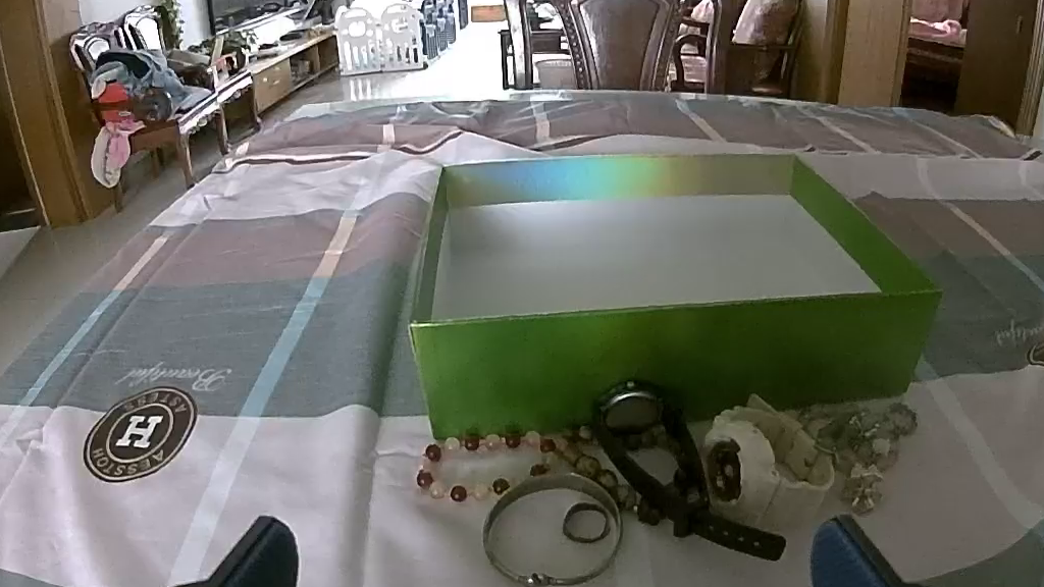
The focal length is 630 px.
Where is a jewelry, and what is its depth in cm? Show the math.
Pixel: (604, 502)
Edge pixels: (483, 535), (622, 526)
Apparent size = sqrt((622 - 483)^2 + (535 - 526)^2) = 139 px
Real size: about 6.1 cm
Distance from the camera = focal length * real size / apparent size = 630 * 6.1 / 139 = 27.6 cm
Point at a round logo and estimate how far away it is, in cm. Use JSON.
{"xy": [145, 428], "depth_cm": 31.6}
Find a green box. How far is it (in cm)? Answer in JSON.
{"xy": [490, 373], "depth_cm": 28.7}
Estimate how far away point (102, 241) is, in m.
2.336
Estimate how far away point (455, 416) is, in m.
0.302
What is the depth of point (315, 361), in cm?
36.7
